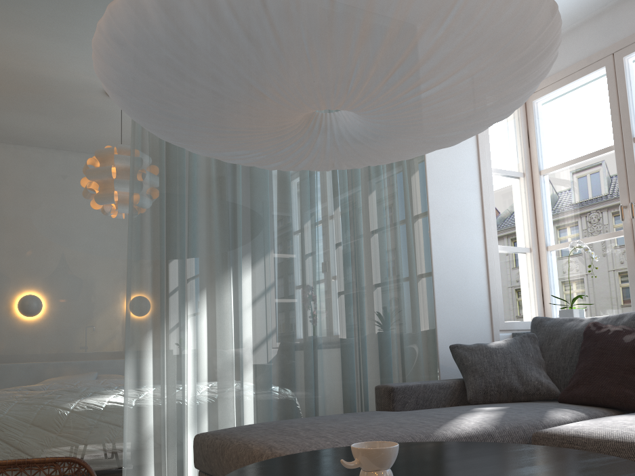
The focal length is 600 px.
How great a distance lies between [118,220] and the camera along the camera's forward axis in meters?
2.77

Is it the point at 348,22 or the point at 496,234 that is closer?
the point at 348,22

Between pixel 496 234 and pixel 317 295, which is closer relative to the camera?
pixel 317 295

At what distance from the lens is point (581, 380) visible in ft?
8.94

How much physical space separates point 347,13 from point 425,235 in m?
2.34

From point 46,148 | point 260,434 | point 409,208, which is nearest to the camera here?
point 260,434

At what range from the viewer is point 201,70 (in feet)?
5.37

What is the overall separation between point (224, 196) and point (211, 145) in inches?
36.9

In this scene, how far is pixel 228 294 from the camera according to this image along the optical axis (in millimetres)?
2954

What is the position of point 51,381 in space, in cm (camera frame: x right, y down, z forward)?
(-112, 60, 250)

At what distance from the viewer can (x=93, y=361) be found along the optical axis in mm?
2595

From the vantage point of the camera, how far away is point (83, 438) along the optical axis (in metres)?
2.51

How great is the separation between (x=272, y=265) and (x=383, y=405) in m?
0.90

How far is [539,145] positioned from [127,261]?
21.7m

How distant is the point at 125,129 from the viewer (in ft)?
9.42

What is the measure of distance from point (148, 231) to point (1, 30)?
105 centimetres

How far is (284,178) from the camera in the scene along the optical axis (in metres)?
3.24

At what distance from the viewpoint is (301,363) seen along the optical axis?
10.1ft

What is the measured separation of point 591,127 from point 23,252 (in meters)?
30.6

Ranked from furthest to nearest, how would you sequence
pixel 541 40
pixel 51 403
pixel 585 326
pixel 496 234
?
1. pixel 496 234
2. pixel 585 326
3. pixel 51 403
4. pixel 541 40

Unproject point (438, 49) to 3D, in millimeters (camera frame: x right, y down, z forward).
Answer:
(312, -488, 1582)

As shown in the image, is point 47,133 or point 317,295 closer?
point 47,133

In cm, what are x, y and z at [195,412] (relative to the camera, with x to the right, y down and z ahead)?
(-57, 81, 276)
